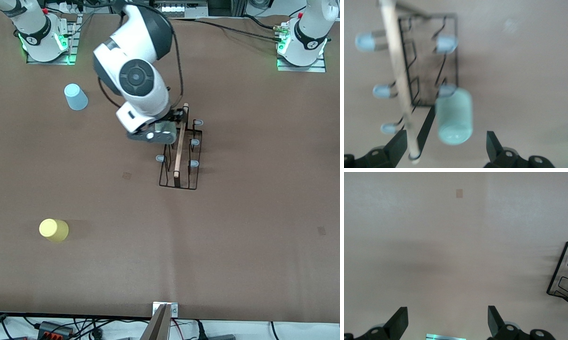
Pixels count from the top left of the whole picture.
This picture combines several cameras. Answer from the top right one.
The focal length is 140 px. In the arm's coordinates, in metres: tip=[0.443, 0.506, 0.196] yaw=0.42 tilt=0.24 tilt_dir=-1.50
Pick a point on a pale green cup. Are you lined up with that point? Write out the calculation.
Pale green cup: pixel (453, 117)
Spot straight below the gripper: (452, 109)
Gap right in the picture ≈ 0.001 m
Gap up in the picture ≈ -0.009 m
Picture right, in the arm's axes = (cos(yaw), sin(yaw)) = (cos(0.42), sin(0.42)) = (0.913, 0.408)
Picture up, in the arm's axes = (-sin(yaw), cos(yaw)) = (-0.408, 0.913)
Move = gap right · picture right + gap up · picture up = 0.001 · (0.913, 0.408) + (-0.009) · (-0.408, 0.913) = (0.005, -0.008) m
Goal = tip + move = (0.443, 0.506) + (0.005, -0.008) = (0.448, 0.498) m
Distance to move = √(0.005² + (-0.008)²) = 0.009 m
Lined up (within 0.02 m)? 0.009 < 0.02, so yes
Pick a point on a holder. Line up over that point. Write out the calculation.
Holder: pixel (449, 49)
Spot straight below the gripper: (452, 109)
Gap right in the picture ≈ -0.002 m
Gap up in the picture ≈ 0.094 m
Picture right, in the arm's axes = (cos(yaw), sin(yaw)) = (cos(0.42), sin(0.42)) = (0.913, 0.408)
Picture up, in the arm's axes = (-sin(yaw), cos(yaw)) = (-0.408, 0.913)
Move = gap right · picture right + gap up · picture up = -0.002 · (0.913, 0.408) + 0.094 · (-0.408, 0.913) = (-0.040, 0.085) m
Goal = tip + move = (0.443, 0.506) + (-0.040, 0.085) = (0.403, 0.591) m
Distance to move = √((-0.040)² + 0.085²) = 0.094 m
Lined up before the move (within 0.02 m)? 0.094 ≥ 0.02, so no
